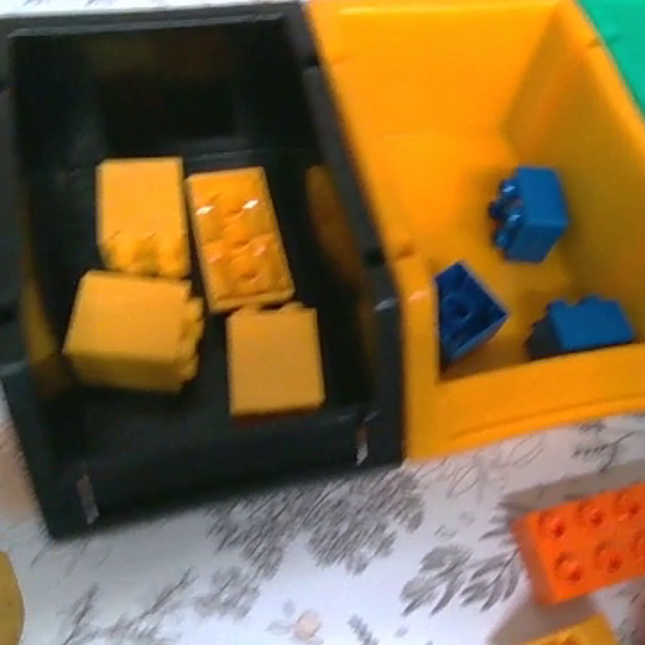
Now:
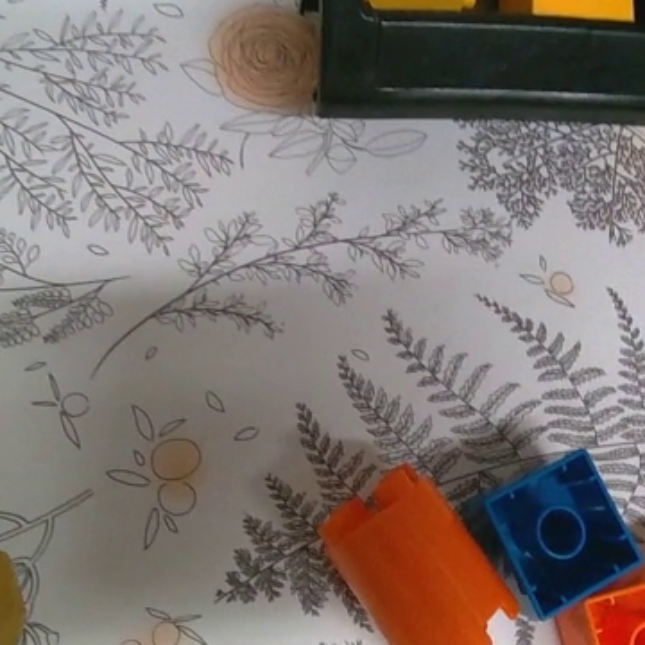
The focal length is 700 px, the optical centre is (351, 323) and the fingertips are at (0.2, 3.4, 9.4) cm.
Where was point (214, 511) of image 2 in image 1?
out of view
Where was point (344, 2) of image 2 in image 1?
[43, 472]
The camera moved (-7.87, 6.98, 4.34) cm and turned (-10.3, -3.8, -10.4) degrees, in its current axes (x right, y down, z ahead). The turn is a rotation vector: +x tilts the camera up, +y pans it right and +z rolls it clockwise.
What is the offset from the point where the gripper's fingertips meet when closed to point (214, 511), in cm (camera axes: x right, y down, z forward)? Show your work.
In image 1: out of view, so can't triangulate
Depth by eye ≈ 18.3 cm
Right of the camera = (x - centre x) · depth / focal length = (214 - 351) · 18.3 / 700 = -3.6 cm
Down from the camera = (y - centre y) · depth / focal length = (511 - 323) · 18.3 / 700 = 4.9 cm
Offset = (right, down, depth) - fingertips = (-3.6, 4.9, 18.3) - (0.2, 3.4, 9.4) = (-3.8, 1.5, 8.9) cm
Between the fingers? no
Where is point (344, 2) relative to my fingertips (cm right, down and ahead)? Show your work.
In image 1: (43, 472)
Lens distortion: small
Without the rotation = (43, 472) rotated by (10.3, 3.8, 10.4) degrees = (91, 291)
Disparity in y = 291 - 2 = 289 px
Pixels from centre = 291 - 323 = -32 px
Depth = (focal length · move down - pixels from centre · move ahead) / disparity = (700 · 6.98 - (-32) · 4.34) / 289 = (4886 - (-138.88)) / 289 = 5024.88 / 289 = 17.4 cm
Right of the camera = (x - centre x) · depth / focal length = (344 - 351) · 17.4 / 700 = -0.2 cm
Down from the camera = (y - centre y) · depth / focal length = (2 - 323) · 17.4 / 700 = -8.0 cm
Offset = (right, down, depth) - fingertips = (-0.2, -8.0, 17.4) - (0.2, 3.4, 9.4) = (-0.4, -11.4, 8.0) cm
Between the fingers? no
